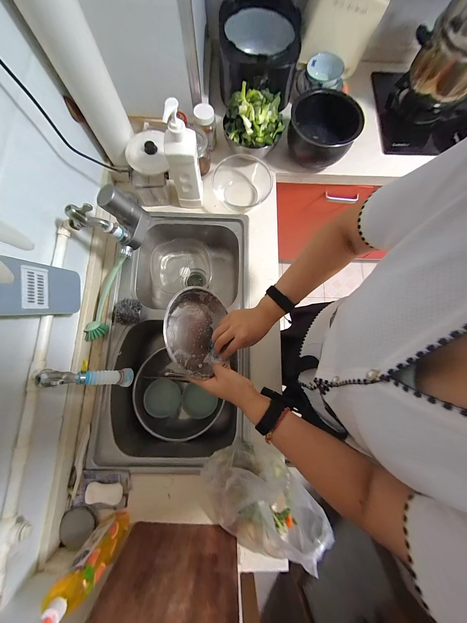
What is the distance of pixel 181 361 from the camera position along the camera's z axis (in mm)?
402

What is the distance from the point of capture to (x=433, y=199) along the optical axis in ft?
0.735

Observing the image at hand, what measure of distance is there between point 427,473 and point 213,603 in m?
0.467

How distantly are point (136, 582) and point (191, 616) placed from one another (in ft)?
0.452

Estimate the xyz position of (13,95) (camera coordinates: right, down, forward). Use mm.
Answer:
(-426, -418, 407)

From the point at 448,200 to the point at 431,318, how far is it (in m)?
0.116

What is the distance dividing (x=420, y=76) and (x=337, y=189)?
372 mm

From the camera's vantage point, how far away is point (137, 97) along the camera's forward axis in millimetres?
794

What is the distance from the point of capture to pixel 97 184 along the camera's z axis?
663 mm

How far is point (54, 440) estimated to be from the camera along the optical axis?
527mm

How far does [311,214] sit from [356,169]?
227 millimetres

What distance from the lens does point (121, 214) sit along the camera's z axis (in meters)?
0.532

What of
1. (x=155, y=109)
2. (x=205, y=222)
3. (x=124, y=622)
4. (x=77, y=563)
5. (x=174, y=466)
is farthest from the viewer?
(x=155, y=109)

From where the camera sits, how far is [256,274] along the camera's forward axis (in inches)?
27.10

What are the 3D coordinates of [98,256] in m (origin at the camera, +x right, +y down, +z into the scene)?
(-0.418, -0.172, 0.651)

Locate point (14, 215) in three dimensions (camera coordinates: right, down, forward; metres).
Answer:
(-0.531, -0.233, 0.510)

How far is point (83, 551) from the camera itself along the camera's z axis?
0.429 meters

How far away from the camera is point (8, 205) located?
49.8 cm

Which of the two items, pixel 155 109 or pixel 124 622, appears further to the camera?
pixel 155 109

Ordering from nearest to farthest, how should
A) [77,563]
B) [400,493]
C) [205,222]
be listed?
[400,493] < [77,563] < [205,222]

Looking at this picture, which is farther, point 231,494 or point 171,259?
point 171,259

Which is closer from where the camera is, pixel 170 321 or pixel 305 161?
pixel 170 321

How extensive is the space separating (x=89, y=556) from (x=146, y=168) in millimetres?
928
